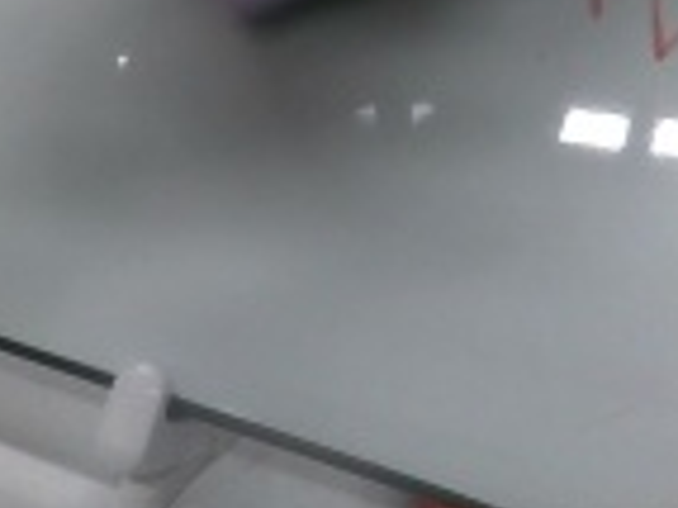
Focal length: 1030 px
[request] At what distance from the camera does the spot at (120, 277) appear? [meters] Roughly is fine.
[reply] 0.22 metres
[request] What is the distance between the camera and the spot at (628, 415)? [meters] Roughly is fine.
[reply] 0.18 metres
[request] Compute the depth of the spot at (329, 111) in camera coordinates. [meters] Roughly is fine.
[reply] 0.21 metres
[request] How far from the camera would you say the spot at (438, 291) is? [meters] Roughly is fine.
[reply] 0.20 metres
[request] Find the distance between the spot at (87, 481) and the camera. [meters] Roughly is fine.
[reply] 0.23 metres
